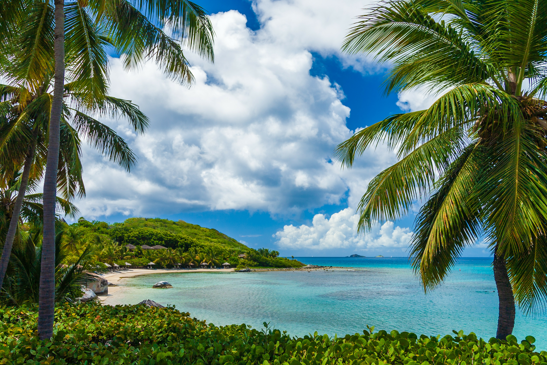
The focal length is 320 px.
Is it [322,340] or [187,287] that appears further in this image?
[187,287]

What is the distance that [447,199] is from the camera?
4.64 meters

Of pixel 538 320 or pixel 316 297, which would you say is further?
pixel 316 297

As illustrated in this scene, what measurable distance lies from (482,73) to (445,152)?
142cm

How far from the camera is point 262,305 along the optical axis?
20489 millimetres

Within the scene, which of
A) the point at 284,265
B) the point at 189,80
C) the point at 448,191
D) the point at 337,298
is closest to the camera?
the point at 448,191

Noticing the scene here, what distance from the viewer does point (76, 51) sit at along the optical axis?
22.1 feet

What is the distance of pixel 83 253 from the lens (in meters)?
8.39

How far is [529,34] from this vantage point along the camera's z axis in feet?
14.7

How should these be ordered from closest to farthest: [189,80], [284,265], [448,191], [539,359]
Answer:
[539,359] < [448,191] < [189,80] < [284,265]

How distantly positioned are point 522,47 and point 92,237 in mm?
41780

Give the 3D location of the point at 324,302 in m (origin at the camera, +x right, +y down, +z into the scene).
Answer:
(3.67, 8.70, 22.97)

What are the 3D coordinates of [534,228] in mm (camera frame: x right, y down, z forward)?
(3101, 548, 3768)

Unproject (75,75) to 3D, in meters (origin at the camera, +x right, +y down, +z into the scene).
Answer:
(-4.30, -2.31, 6.87)

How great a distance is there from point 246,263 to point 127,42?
59.9m

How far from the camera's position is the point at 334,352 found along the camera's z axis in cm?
284

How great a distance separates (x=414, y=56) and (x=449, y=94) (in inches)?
68.6

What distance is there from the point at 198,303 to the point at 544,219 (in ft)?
64.7

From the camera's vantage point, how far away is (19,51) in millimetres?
6480

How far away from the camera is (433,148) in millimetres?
4894

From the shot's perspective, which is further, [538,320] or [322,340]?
[538,320]

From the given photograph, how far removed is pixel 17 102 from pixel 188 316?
7866 mm

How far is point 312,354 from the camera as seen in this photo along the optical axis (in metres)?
2.86
